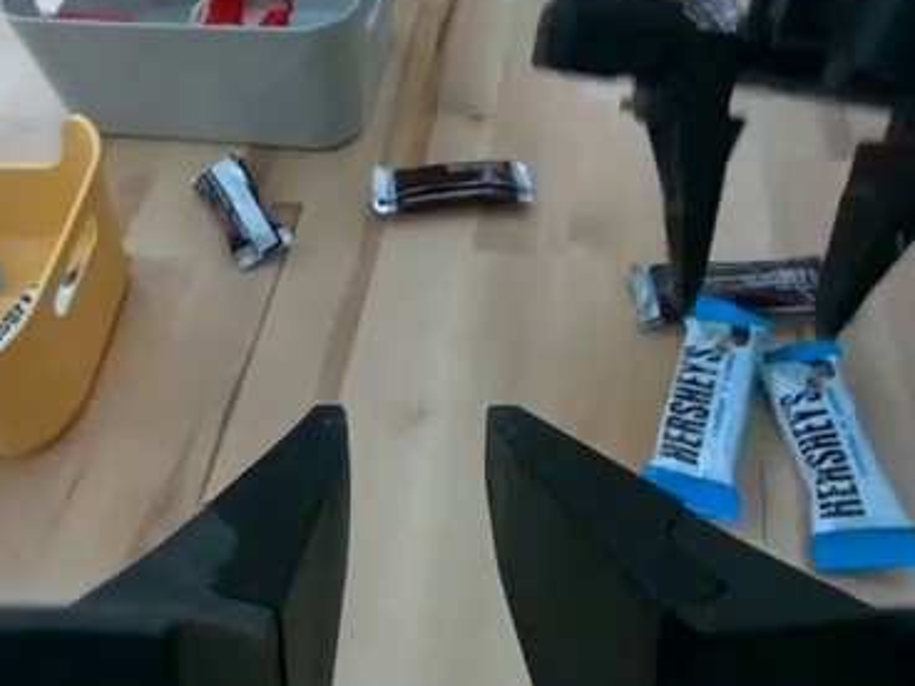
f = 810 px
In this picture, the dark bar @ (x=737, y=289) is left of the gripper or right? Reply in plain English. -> My answer: right.
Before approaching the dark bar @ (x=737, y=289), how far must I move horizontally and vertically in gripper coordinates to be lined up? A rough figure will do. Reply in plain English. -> It's 15 centimeters right and 6 centimeters down.
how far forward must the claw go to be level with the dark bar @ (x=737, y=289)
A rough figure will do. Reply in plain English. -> 22 centimeters forward.
